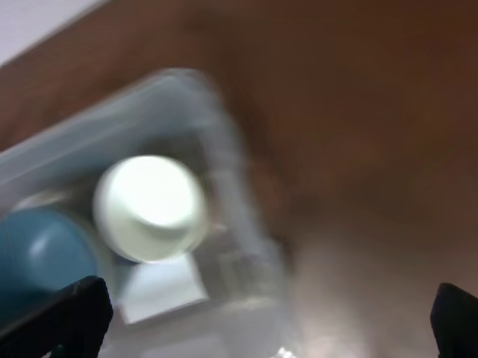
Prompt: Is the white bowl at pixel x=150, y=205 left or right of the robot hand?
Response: left

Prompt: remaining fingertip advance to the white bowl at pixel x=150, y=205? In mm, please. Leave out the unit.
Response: 301

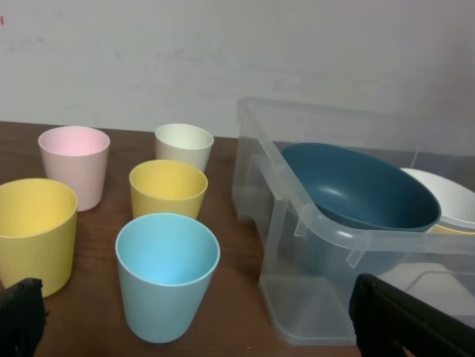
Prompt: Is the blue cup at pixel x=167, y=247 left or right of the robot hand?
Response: left

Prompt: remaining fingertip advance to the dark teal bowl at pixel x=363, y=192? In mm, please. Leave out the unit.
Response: 282

